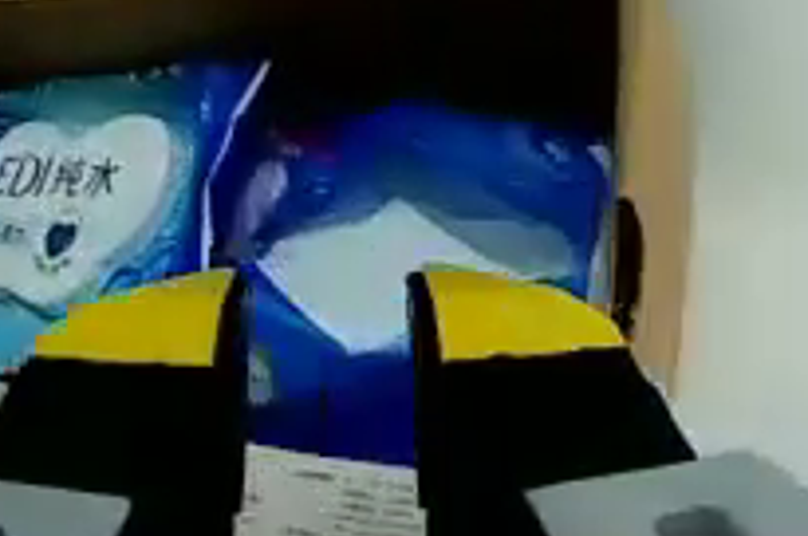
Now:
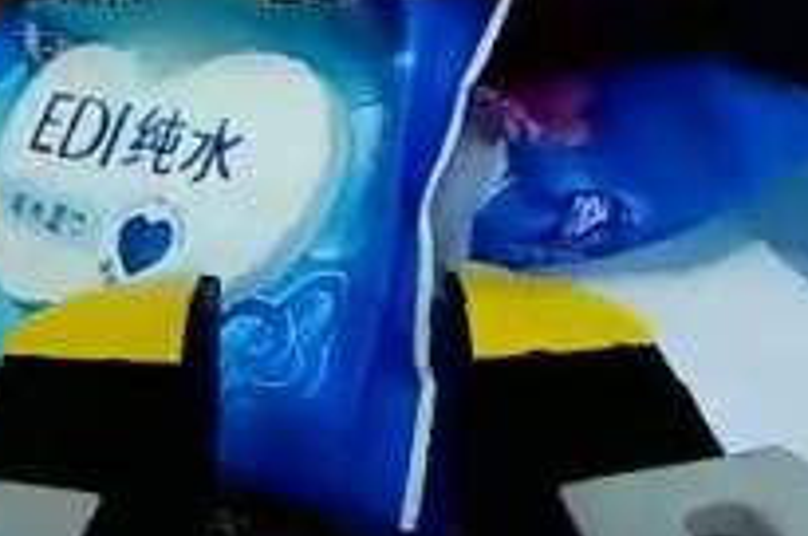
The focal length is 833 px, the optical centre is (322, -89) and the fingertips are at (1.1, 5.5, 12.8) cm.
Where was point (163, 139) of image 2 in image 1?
[73, 174]
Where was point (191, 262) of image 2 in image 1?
[87, 247]
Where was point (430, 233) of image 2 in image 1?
[226, 214]
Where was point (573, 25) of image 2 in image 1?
[329, 83]
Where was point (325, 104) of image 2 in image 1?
[168, 143]
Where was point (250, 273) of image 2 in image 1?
[120, 248]
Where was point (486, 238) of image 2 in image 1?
[268, 222]
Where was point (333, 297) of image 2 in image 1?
[171, 257]
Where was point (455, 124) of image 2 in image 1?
[225, 145]
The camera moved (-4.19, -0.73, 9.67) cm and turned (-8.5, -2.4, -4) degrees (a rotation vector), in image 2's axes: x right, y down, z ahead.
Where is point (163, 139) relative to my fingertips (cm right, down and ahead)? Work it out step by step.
In image 1: (73, 174)
Lens distortion: too large to triangulate
Depth by eye: about 17.8 cm
Right of the camera: about -3.5 cm
Down from the camera: about 5.1 cm
From the fingertips = (right, down, depth) - fingertips = (-3.5, 5.1, 17.8) - (1.1, 5.5, 12.8) = (-4.6, -0.4, 5.0) cm
Between the fingers? no
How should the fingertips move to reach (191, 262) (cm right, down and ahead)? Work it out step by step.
In image 1: (87, 247)
Lens distortion: too large to triangulate
Depth by eye: about 15.3 cm
Right of the camera: about -2.6 cm
Down from the camera: about 6.9 cm
From the fingertips = (right, down, depth) - fingertips = (-2.6, 6.9, 15.3) - (1.1, 5.5, 12.8) = (-3.7, 1.4, 2.5) cm
Between the fingers? no
